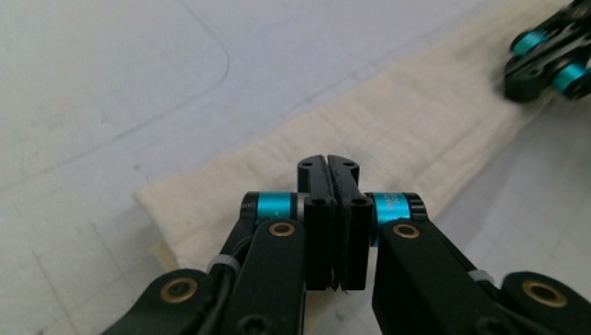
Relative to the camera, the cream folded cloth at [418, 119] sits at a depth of 171 millimetres.
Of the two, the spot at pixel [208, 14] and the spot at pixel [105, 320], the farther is the spot at pixel [208, 14].
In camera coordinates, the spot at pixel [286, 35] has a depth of 193 millimetres.
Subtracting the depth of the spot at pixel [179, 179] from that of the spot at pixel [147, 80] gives 23 millimetres.
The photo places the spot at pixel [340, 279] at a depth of 84 millimetres.
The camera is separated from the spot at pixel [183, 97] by 155 millimetres.
